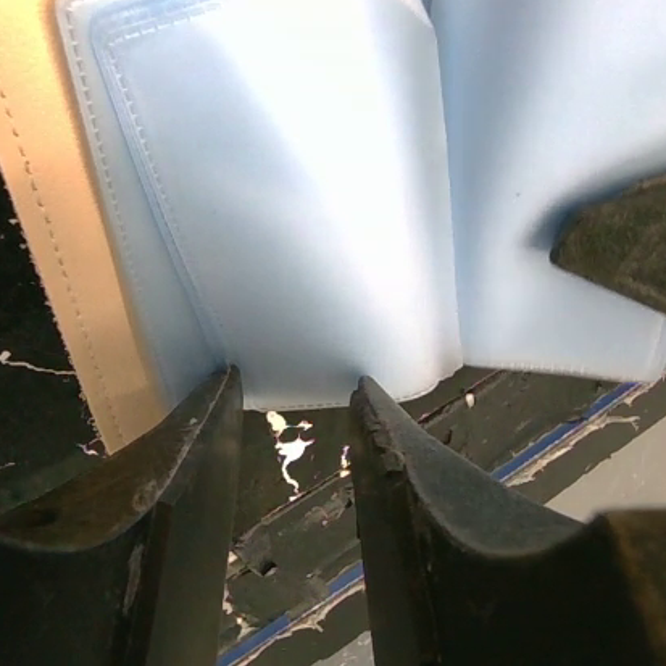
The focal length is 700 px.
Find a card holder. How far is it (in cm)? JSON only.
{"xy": [258, 83], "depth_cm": 10.5}
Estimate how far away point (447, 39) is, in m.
0.12
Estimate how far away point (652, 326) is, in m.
0.14
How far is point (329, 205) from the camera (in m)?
0.12
